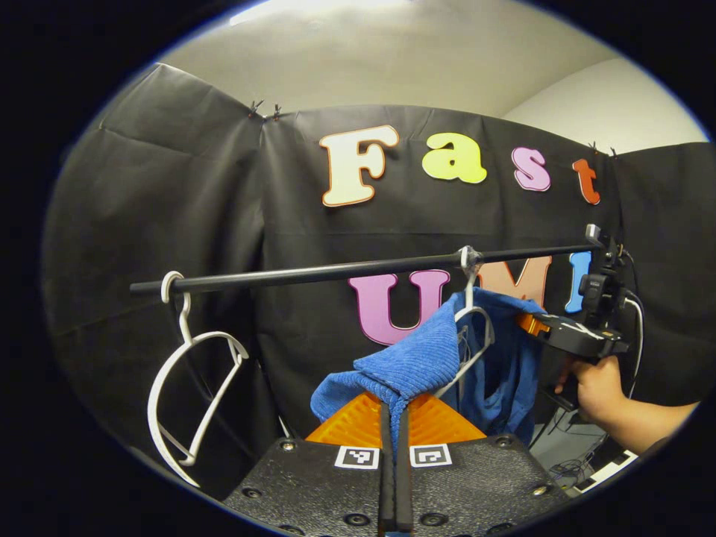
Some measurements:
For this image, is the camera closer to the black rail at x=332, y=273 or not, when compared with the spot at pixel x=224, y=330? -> yes
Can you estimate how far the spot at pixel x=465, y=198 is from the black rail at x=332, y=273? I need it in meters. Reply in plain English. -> From the black rail at x=332, y=273 to the spot at pixel x=465, y=198 it is 0.629 m.
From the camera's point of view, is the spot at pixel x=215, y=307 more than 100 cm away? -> no
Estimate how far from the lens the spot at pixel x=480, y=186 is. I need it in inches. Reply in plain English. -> The spot at pixel x=480, y=186 lies at roughly 26.8 in from the camera.
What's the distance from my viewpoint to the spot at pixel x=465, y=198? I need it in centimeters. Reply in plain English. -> Looking through the camera, the spot at pixel x=465, y=198 is about 68.5 cm away.
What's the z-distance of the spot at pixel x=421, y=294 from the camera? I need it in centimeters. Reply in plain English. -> The spot at pixel x=421, y=294 appears at a camera distance of 72.7 cm.
